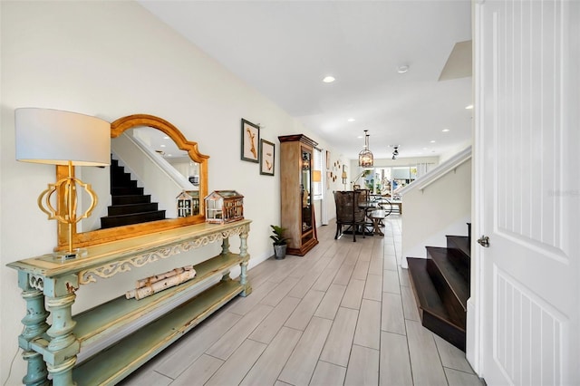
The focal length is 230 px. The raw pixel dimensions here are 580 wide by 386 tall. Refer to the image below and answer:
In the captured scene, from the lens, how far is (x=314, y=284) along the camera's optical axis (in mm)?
2703

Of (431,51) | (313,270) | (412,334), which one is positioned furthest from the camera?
(313,270)

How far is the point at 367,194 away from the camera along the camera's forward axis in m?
5.41

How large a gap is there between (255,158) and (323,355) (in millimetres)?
2500

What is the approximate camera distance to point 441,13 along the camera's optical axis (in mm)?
1823

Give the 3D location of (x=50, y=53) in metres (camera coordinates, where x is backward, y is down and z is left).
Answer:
(-1.31, -0.82, 1.40)

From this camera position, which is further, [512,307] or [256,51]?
[256,51]

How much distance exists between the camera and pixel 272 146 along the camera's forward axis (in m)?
3.80

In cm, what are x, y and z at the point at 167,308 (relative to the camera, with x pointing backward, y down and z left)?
(-200, 102, 109)

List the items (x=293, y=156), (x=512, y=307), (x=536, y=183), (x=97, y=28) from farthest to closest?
(x=293, y=156), (x=97, y=28), (x=512, y=307), (x=536, y=183)

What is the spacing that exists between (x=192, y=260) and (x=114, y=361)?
3.23 ft

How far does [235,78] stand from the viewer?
287 centimetres

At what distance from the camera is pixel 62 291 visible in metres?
1.09

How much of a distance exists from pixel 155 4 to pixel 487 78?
2404 mm

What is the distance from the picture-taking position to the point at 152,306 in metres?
1.51

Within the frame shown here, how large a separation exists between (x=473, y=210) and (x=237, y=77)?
9.37 ft

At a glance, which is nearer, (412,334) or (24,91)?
(24,91)

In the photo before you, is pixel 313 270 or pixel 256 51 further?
pixel 313 270

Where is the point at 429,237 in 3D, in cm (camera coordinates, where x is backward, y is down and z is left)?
(-308, 61, -190)

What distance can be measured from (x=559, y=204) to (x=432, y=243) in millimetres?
2581

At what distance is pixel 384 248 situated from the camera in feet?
14.0

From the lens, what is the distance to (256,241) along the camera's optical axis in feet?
11.2

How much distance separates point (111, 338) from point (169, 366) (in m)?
0.47
